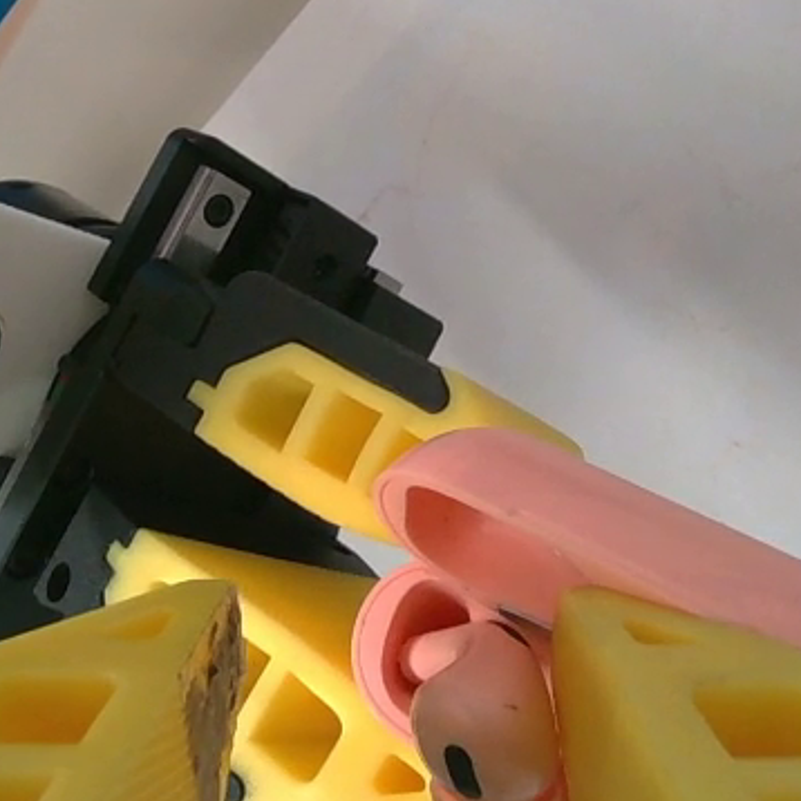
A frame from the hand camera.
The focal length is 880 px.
### Shift needed to aim at the earbud at pixel (486, 748), excluding any forward motion?
8mm to the right and 4mm down.

